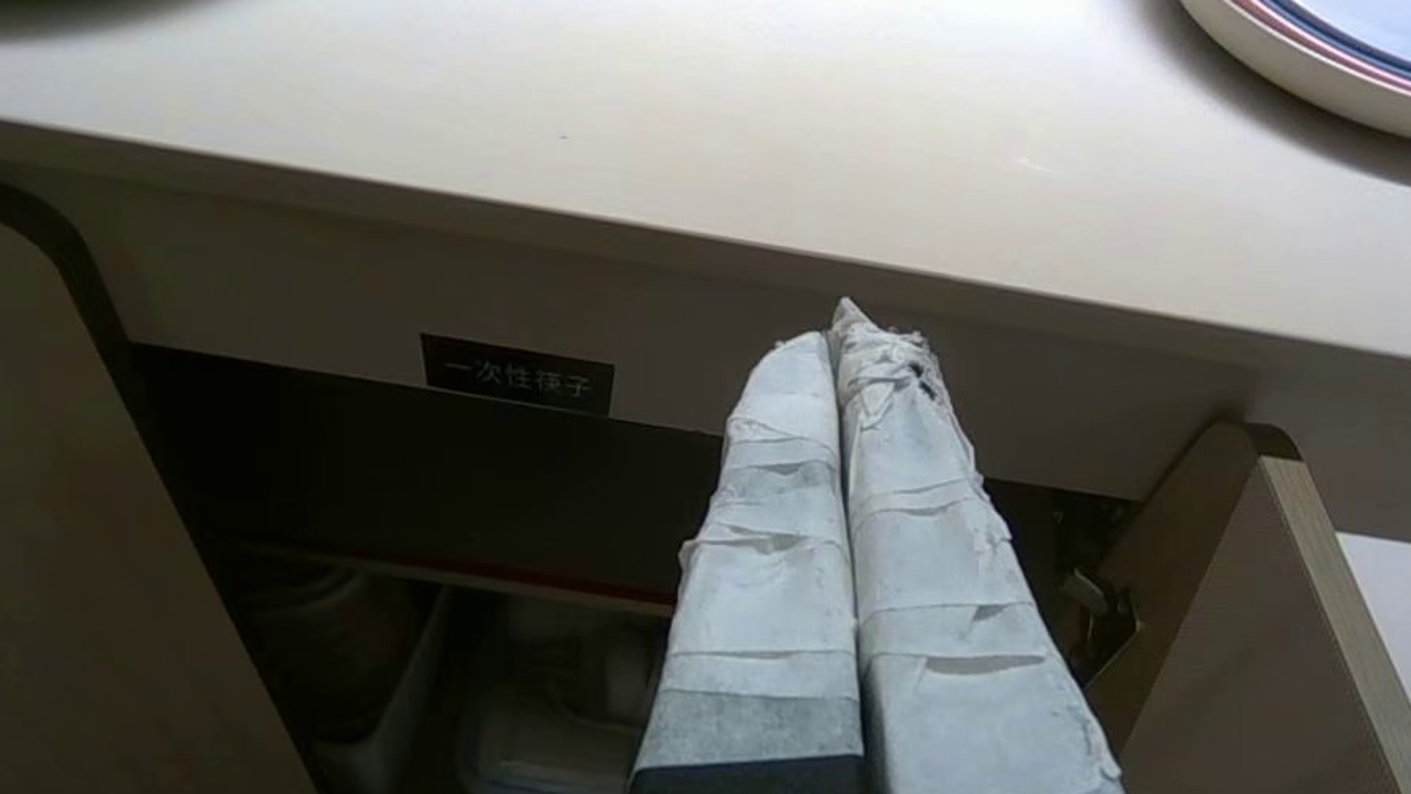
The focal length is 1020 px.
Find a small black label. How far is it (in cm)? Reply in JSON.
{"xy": [517, 373], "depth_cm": 35.2}
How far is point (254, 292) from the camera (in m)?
0.331
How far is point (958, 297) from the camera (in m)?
0.307
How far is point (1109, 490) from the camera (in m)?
0.376
